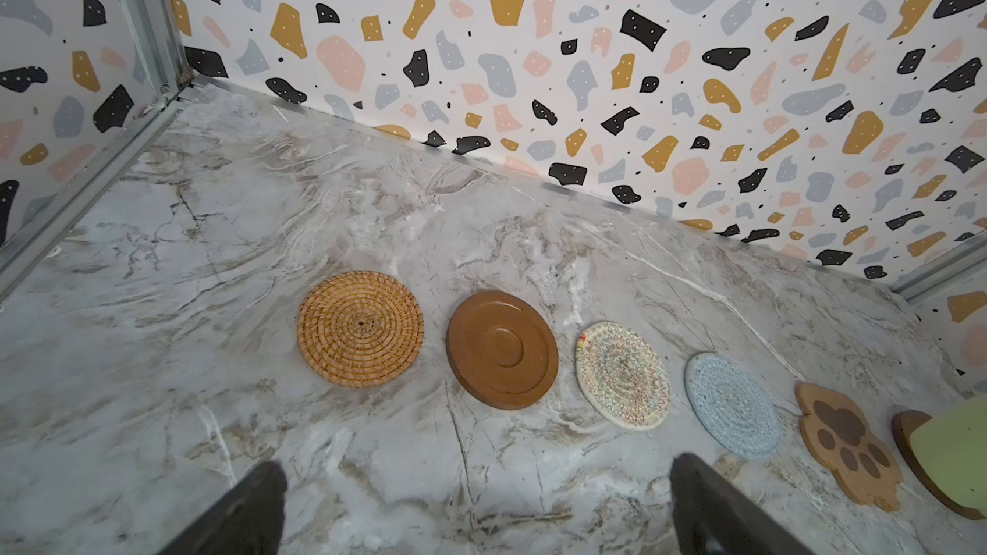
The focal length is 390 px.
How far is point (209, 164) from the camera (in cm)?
40.2
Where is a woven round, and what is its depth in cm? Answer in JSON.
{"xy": [360, 325], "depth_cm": 34.4}
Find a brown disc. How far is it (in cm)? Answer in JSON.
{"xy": [503, 356], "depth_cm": 36.6}
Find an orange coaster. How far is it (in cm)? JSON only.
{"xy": [841, 441], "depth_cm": 42.9}
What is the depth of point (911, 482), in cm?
43.4
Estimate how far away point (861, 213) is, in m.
0.611
